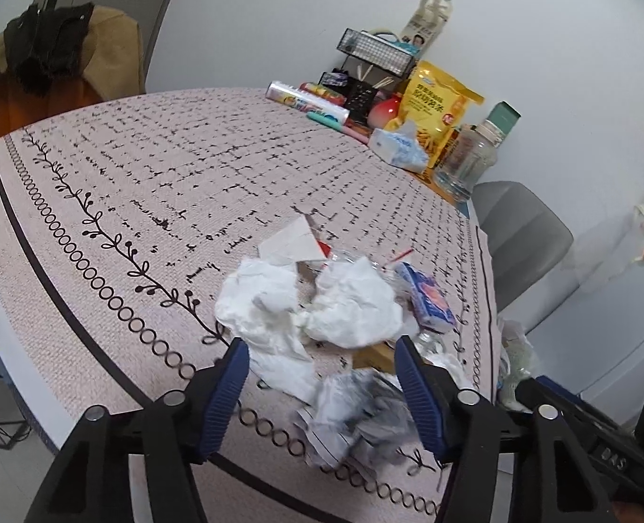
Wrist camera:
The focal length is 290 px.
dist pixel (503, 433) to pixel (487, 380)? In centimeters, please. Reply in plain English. It's about 24.2 cm.
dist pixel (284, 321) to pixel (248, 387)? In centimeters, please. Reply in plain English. It's about 4.6 cm.
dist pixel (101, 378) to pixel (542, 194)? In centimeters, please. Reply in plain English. It's about 130.0 cm.
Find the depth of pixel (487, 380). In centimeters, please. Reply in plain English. That's 25.4 cm.
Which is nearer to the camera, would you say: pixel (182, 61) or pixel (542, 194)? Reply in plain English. Pixel (542, 194), it seems.
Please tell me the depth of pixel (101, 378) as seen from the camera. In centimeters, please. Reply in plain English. Pixel (101, 378) sits about 11.5 cm away.
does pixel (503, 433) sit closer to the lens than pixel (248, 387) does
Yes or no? yes
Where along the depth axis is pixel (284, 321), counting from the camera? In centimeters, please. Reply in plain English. Close to 16.3 cm.
